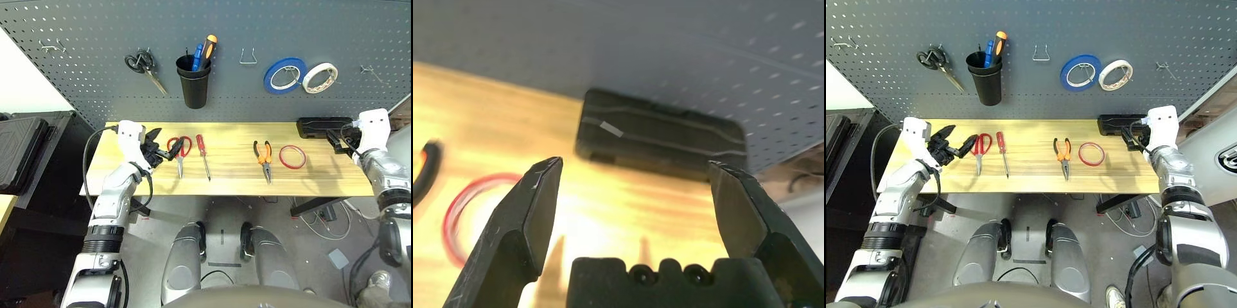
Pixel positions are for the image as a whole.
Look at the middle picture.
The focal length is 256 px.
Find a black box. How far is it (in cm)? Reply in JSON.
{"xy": [660, 134], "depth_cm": 28.0}
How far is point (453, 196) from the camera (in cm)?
23.6
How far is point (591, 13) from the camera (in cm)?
21.6
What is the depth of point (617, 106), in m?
0.28
